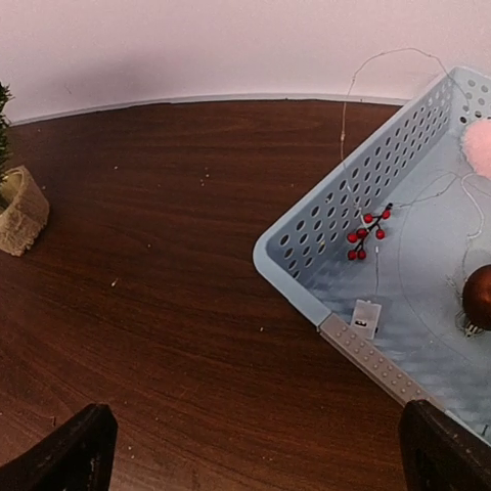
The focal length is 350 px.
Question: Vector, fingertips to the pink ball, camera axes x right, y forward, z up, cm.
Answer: (22.1, 17.3, 14.9)

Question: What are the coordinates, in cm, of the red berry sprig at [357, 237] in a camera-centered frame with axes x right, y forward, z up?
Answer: (8.7, 27.9, 0.4)

